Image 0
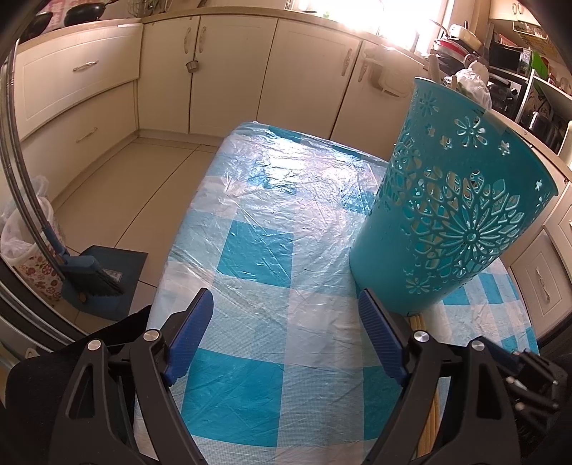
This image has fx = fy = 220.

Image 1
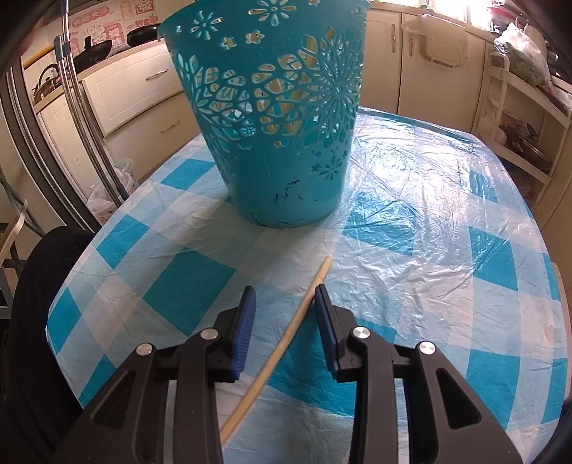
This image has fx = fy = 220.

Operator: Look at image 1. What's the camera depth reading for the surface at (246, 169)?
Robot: 13.2cm
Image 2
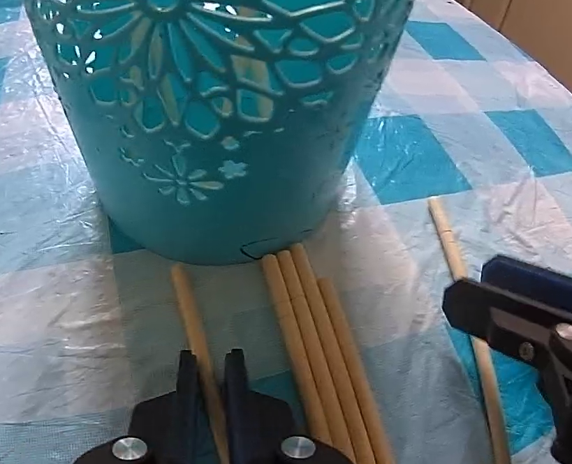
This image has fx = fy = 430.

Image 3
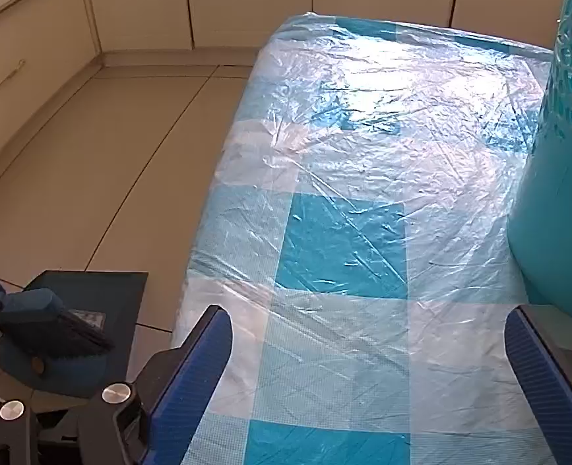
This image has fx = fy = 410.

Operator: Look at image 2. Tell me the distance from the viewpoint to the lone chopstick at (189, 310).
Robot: 13.8cm
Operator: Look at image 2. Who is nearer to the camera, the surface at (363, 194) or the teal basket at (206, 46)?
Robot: The teal basket at (206, 46)
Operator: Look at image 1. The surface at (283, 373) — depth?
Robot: 10.5cm
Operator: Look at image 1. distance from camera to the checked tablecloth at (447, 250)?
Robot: 14.1cm
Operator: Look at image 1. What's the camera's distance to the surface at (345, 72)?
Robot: 9.1cm
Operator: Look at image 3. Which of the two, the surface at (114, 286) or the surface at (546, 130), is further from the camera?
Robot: The surface at (114, 286)
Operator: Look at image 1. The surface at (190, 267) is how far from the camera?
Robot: 15.3cm
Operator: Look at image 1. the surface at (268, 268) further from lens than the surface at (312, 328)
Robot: Yes
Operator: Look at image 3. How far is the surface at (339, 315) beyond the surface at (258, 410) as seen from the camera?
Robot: 2.4cm
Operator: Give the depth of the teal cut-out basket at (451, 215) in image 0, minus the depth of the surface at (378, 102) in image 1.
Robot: -72.3cm
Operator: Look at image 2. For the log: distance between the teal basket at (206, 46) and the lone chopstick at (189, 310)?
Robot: 8.9cm
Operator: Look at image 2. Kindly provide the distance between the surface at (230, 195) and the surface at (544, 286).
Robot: 10.8cm
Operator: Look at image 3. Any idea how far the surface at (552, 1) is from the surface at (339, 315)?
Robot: 108.2cm
